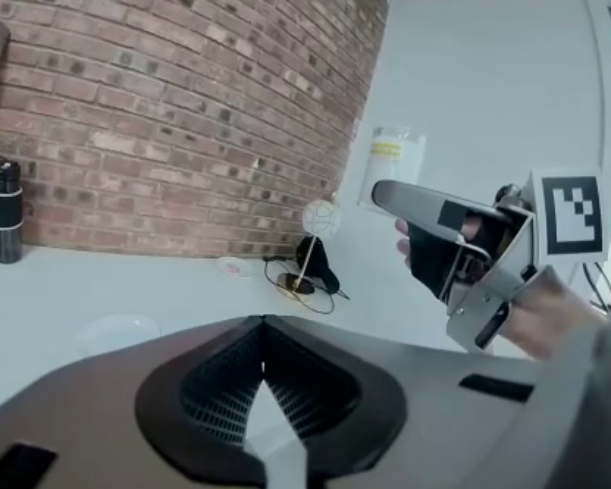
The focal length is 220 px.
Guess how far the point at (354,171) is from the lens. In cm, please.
113.3

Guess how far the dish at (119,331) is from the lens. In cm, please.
35.5

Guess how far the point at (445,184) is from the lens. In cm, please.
88.7

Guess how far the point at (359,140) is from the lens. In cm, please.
110.5

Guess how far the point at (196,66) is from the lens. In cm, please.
47.4

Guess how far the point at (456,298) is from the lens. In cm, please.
18.7

